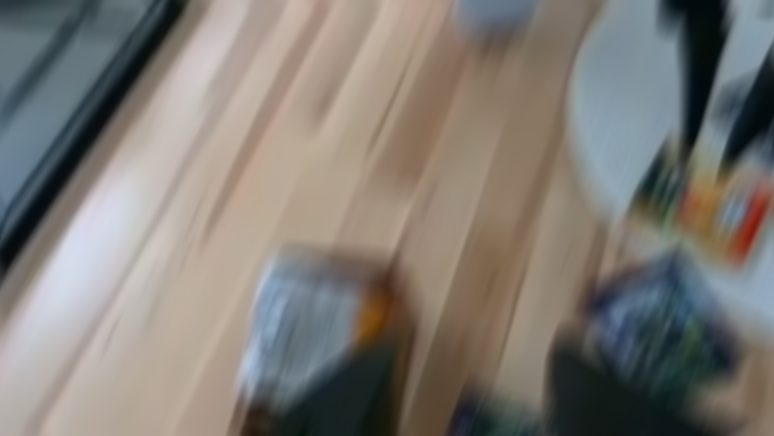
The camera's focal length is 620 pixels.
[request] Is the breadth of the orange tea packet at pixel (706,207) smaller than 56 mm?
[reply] no
